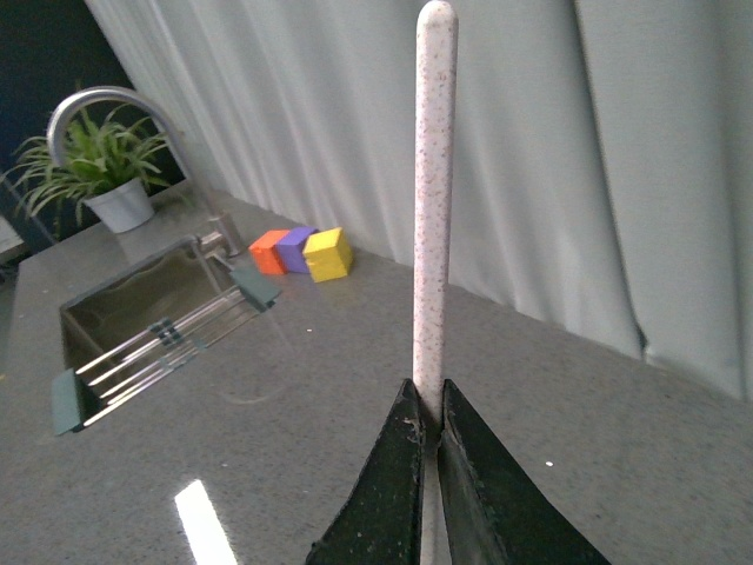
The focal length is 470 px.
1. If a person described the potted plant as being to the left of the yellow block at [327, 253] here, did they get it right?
yes
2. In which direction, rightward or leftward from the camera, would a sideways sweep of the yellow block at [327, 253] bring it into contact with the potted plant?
leftward
